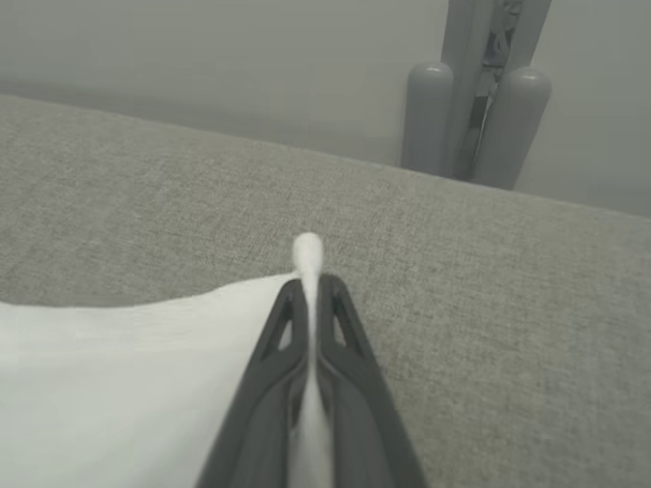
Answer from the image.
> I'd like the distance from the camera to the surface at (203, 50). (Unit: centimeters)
It's 46.1 centimeters away.
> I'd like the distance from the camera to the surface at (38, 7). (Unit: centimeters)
It's 49.4 centimeters away.
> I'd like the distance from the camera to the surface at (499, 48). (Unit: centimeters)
It's 35.9 centimeters away.
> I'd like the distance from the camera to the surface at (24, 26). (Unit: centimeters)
It's 52.5 centimeters away.
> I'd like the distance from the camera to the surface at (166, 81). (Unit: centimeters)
It's 51.7 centimeters away.
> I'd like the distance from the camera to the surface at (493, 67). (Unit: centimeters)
It's 37.2 centimeters away.
